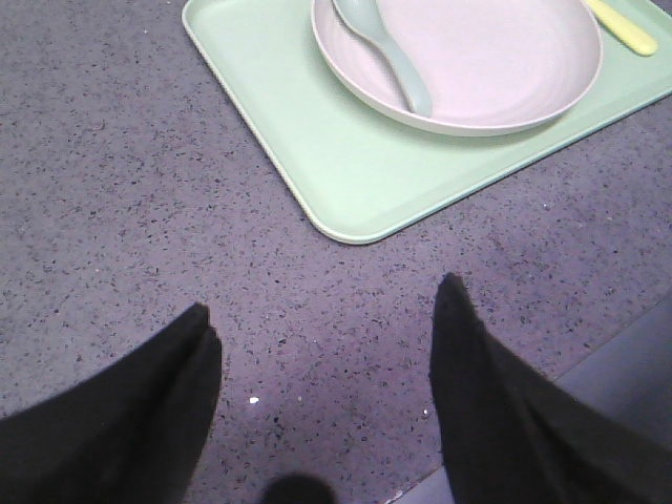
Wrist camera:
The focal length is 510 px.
Prompt: Along the camera's depth axis, how much farther is the point at (649, 198) than the point at (132, 362)? Measure in mm.
Response: about 279 millimeters

Prompt: the point at (424, 201) or the point at (185, 435) nearer to camera
Response: the point at (185, 435)

Prompt: camera to the point at (329, 247) distance pls
Measure in mm.
Response: about 328 millimeters

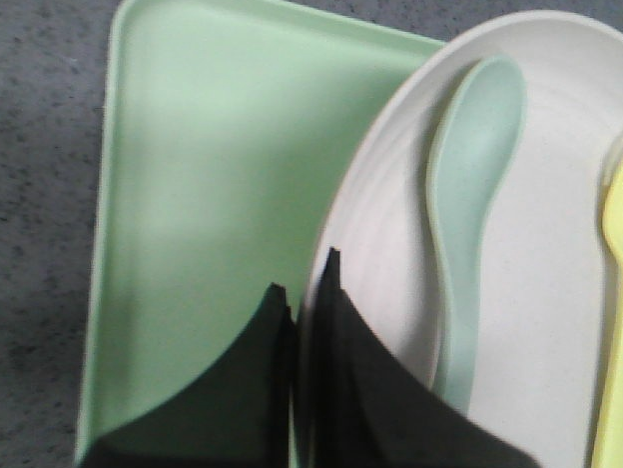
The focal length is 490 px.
Prompt: Along the camera's depth axis, how much farther is the point at (119, 146) than the point at (416, 352)? Measure in mm.
Response: about 25 millimeters

Prompt: the point at (458, 204) or the point at (339, 229) nearer to camera
Response: the point at (339, 229)

Prompt: camera to the point at (20, 319) distance pls
Measure in mm.
Response: about 173 millimeters

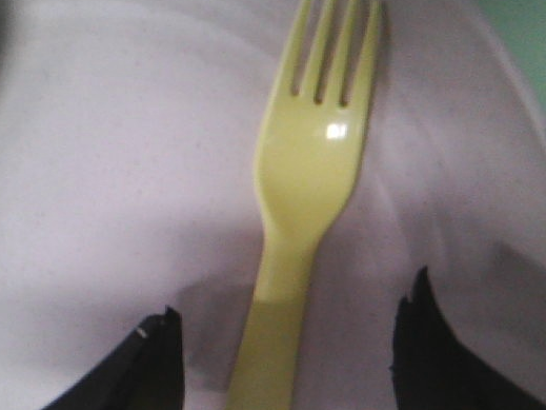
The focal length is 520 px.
Prompt: Along the camera's depth axis, how much farther is the point at (365, 200) than the point at (175, 350)? Measure in mm.
Response: about 29 millimeters

Prompt: the point at (127, 352) or the point at (113, 64) nearer to camera
Response: the point at (127, 352)

Prompt: camera to the point at (229, 264) distance pls
Measure in mm.
Response: about 137 millimeters

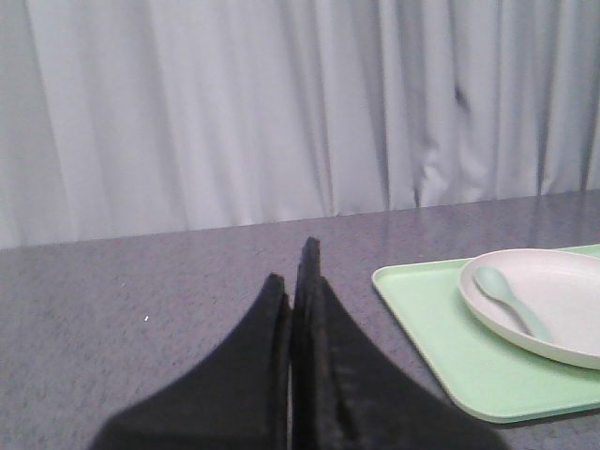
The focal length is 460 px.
Prompt: Along the camera's depth axis, how much farther is the point at (448, 127) than the point at (172, 341)? Measure in mm.
Response: about 352 millimeters

Prompt: the point at (62, 307) or the point at (319, 26) nearer to camera
Response: the point at (62, 307)

Prompt: camera to the point at (562, 98) distance pls
Measure in mm.
Response: about 843 millimeters

